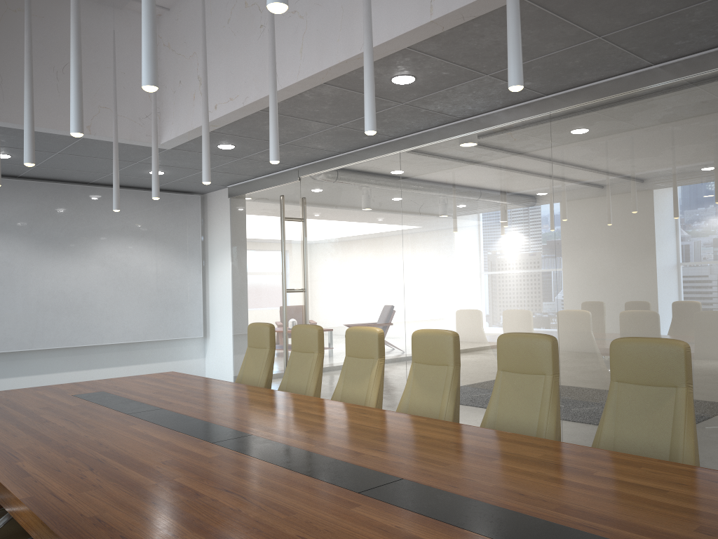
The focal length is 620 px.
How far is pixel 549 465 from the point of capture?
2829 millimetres

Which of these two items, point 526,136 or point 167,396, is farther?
point 526,136

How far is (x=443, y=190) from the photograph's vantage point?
689 cm

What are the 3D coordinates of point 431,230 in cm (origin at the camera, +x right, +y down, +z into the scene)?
(82, -44, 702)

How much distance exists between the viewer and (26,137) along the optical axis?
4227 millimetres

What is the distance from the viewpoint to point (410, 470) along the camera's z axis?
2811 mm

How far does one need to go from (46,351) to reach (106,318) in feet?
3.13

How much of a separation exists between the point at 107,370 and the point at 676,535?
9407mm

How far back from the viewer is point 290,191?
29.7ft

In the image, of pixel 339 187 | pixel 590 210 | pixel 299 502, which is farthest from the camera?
pixel 339 187

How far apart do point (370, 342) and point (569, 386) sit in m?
2.00

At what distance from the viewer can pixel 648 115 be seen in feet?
17.1

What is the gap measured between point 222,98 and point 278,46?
3.34ft

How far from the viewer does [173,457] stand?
10.3 ft

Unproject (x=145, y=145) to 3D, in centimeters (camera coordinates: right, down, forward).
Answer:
(-253, -146, 736)

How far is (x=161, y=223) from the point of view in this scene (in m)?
10.4

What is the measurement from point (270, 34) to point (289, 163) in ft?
14.1

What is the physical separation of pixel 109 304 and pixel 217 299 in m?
1.76

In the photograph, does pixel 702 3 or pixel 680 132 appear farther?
pixel 680 132

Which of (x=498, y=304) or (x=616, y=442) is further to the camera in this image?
(x=498, y=304)

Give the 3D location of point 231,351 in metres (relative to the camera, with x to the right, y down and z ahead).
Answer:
(-2.14, 1.38, 10.40)

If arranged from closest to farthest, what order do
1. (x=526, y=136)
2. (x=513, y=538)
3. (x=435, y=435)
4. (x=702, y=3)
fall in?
(x=513, y=538) < (x=435, y=435) < (x=702, y=3) < (x=526, y=136)

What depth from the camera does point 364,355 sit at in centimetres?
520
